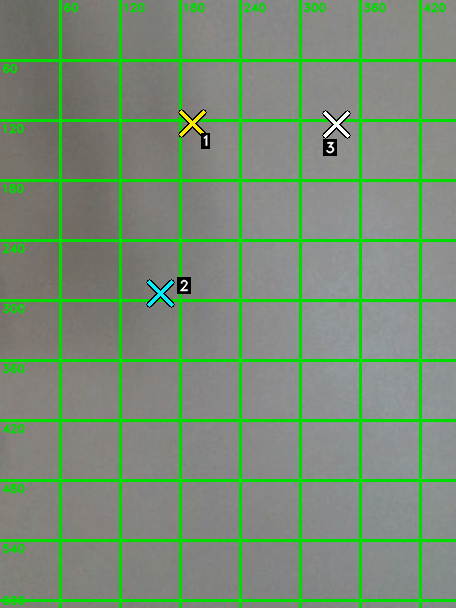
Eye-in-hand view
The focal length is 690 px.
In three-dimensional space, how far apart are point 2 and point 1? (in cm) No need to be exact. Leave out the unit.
15
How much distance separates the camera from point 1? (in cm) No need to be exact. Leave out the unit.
60
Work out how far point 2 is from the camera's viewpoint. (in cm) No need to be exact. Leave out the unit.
61
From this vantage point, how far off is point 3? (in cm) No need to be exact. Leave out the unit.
59
